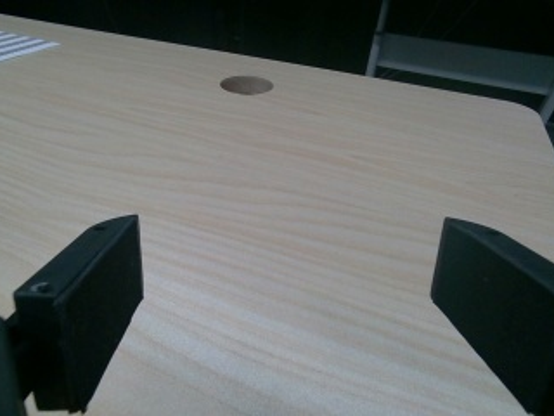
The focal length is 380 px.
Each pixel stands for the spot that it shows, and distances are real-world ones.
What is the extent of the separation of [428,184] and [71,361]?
225mm

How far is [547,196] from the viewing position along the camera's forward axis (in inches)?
9.53

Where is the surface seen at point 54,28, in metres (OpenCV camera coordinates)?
(-0.288, -0.233, 0.465)

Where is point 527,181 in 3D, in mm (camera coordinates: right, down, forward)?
(161, -17, 254)

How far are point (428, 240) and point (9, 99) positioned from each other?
0.332 m

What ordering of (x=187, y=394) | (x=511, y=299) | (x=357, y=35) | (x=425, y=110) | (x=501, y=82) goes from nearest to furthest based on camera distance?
(x=511, y=299)
(x=187, y=394)
(x=425, y=110)
(x=501, y=82)
(x=357, y=35)

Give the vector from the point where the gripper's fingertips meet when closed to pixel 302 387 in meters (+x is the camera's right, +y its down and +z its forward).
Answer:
(0.008, 0.058, 0.023)

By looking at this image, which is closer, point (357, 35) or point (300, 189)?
point (300, 189)

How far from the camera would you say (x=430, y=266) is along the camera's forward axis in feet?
0.617

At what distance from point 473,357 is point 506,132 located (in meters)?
0.222

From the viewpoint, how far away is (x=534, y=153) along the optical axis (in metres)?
0.284

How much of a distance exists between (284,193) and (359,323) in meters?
0.090

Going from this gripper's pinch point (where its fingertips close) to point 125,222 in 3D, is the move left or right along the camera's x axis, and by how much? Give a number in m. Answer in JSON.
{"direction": "left", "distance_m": 0.037}

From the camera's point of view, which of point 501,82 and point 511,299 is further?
point 501,82

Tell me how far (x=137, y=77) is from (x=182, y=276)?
0.843 feet

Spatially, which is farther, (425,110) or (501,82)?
(501,82)

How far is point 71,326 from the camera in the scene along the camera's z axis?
0.061m

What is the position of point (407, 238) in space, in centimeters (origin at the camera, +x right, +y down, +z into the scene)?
(6.8, 1.6, 20.2)

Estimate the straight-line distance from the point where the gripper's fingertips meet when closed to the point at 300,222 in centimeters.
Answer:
9.2

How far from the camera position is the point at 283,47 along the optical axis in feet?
6.550

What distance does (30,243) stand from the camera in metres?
0.175

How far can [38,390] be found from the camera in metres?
0.062

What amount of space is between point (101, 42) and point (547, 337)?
1.614ft

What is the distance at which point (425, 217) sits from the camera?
0.709ft

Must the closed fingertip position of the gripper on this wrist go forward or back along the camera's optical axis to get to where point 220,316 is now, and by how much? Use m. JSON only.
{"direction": "forward", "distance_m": 0.042}

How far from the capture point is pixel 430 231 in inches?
8.16

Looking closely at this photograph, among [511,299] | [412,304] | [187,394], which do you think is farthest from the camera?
[412,304]
